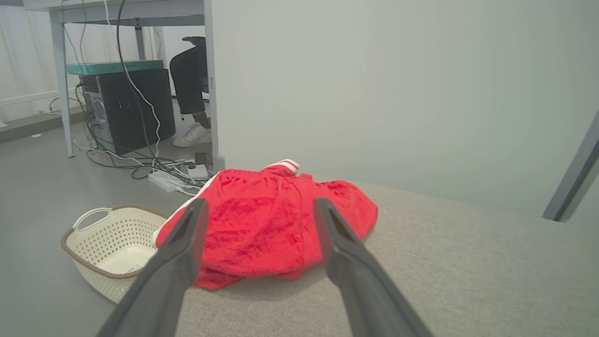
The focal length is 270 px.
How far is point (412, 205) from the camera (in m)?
0.451
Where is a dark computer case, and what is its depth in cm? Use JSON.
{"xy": [115, 102], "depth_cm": 137.9}
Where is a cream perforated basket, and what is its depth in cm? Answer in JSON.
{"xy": [110, 249], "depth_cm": 73.7}
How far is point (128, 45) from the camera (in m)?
1.946
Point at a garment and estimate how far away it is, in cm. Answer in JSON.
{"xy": [187, 64], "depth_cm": 144.8}
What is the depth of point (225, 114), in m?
0.891
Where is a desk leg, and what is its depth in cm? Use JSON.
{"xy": [57, 26], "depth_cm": 115.6}
